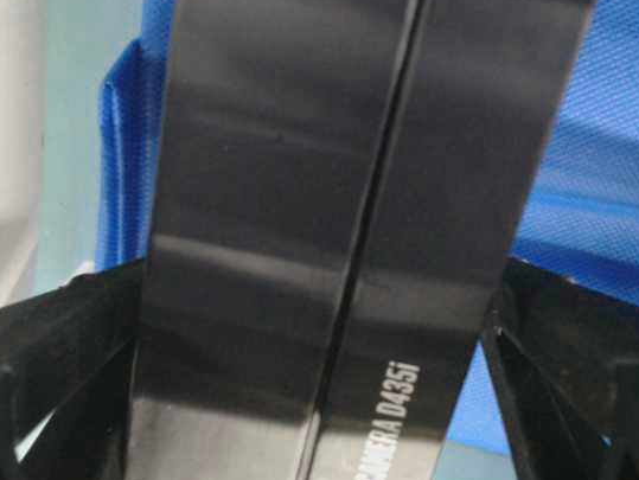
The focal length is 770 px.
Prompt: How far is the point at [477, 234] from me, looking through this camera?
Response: Roughly 10.4 cm

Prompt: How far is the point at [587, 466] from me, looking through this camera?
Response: Roughly 11.7 cm

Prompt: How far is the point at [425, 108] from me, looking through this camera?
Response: Roughly 9.7 cm

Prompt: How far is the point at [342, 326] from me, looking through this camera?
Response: Roughly 11.2 cm

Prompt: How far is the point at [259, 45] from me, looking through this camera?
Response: Roughly 9.5 cm

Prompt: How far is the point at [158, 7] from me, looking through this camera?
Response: Roughly 16.3 cm

